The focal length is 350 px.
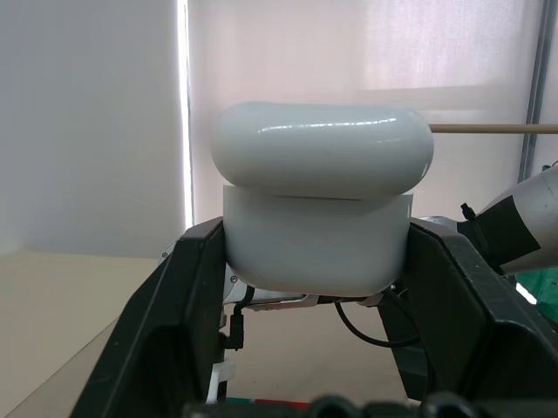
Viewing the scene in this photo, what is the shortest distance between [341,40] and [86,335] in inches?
33.55

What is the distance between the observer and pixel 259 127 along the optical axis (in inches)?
2.97

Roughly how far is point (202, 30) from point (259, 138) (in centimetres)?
95.3

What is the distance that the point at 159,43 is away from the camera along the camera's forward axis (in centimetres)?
87.5

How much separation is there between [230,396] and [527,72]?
100.8 centimetres

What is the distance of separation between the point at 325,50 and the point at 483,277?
93.1 cm

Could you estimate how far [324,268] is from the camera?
0.294 ft

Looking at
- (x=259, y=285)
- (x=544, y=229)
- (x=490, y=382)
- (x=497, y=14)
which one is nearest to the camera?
(x=490, y=382)

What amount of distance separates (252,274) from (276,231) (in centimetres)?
1.4

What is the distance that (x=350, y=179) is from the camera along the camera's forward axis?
2.98 inches

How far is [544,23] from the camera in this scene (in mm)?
836

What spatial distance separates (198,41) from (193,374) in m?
0.971

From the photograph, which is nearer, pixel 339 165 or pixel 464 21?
pixel 339 165

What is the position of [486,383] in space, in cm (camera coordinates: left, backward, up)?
(-4.0, -6.6, -3.4)

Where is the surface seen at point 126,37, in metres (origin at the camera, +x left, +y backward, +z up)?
(0.390, -0.860, 0.440)

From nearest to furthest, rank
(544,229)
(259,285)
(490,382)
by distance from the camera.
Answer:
(490,382)
(259,285)
(544,229)

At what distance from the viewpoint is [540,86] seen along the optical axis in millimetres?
852

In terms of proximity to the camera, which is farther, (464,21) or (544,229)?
(464,21)

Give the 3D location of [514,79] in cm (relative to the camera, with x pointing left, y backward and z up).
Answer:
(-59.7, -86.6, 33.3)

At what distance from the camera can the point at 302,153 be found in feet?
0.243

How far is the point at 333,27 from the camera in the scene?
34.56 inches

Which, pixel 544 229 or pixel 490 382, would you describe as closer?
pixel 490 382

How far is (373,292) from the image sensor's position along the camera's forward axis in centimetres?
9.1
